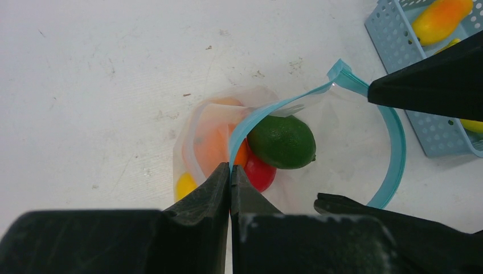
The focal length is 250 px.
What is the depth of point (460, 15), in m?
0.414
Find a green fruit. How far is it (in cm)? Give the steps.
Pixel: (281, 139)
Opposite edges: (248, 142), (315, 142)
Size in pixels = 315 - 248 = 67 px
Real size ~ 7.5 cm
Distance from the camera = focal length * real size / size in pixels = 250 * 7.5 / 67 = 28.0 cm
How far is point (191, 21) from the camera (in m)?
0.426
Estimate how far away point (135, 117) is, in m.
0.384
